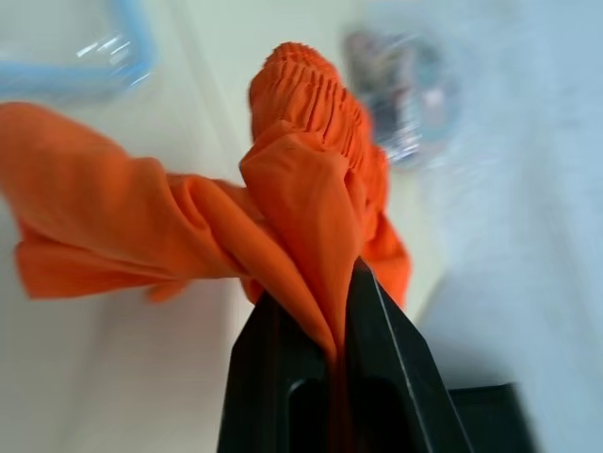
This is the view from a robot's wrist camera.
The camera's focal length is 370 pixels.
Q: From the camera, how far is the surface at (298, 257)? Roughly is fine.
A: I'd say 0.07 m.
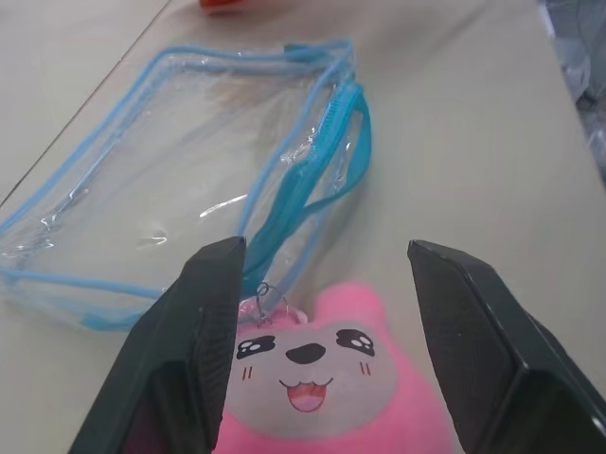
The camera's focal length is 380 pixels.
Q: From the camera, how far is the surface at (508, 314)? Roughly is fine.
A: I'd say 0.06 m.
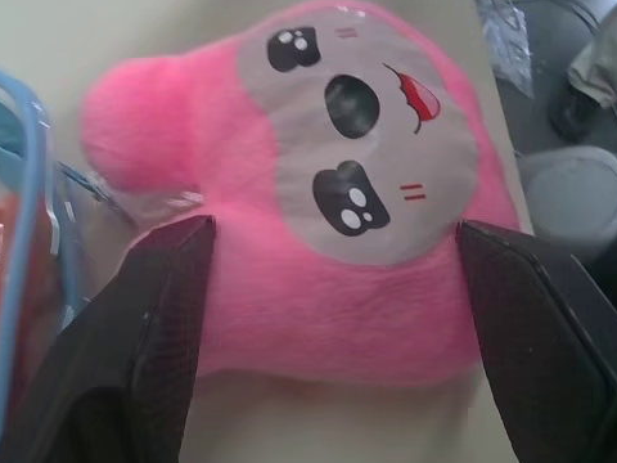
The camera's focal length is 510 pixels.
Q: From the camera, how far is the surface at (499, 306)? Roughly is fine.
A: I'd say 0.08 m.
